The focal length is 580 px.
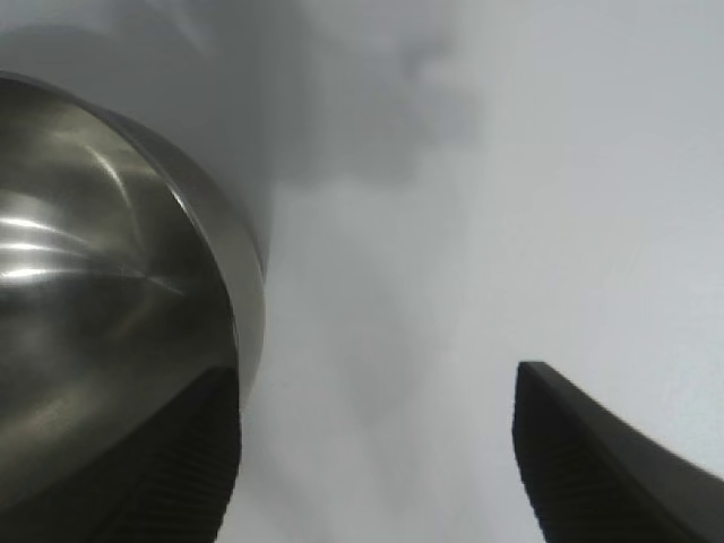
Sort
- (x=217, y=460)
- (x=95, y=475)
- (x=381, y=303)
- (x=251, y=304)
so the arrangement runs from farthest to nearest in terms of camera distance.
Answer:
(x=381, y=303) → (x=251, y=304) → (x=217, y=460) → (x=95, y=475)

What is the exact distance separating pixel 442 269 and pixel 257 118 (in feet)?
0.40

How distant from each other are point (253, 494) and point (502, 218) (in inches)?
8.07

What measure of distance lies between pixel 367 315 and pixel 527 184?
0.10 metres

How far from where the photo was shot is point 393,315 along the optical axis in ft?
0.97

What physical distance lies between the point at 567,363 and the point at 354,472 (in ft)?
0.41

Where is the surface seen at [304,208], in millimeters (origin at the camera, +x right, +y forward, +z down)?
(-31, 297, -26)

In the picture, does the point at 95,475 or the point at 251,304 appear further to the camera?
the point at 251,304

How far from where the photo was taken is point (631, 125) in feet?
0.85

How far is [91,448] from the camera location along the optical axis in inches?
11.91

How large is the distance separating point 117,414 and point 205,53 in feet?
0.64

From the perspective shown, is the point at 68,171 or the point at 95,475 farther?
the point at 68,171

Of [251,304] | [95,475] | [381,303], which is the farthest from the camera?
[381,303]

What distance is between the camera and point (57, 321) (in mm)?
321

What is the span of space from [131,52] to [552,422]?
28.9 cm

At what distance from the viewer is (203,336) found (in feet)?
1.04

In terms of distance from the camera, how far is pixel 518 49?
265 millimetres

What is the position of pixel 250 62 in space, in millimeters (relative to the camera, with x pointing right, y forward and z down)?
(-58, 292, -98)

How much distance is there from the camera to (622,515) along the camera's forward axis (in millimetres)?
74

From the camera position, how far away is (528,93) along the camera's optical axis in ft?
0.88

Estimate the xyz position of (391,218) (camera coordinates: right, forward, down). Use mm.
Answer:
(13, 289, -20)

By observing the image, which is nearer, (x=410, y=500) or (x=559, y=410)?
(x=559, y=410)

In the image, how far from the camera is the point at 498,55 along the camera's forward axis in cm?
26.7
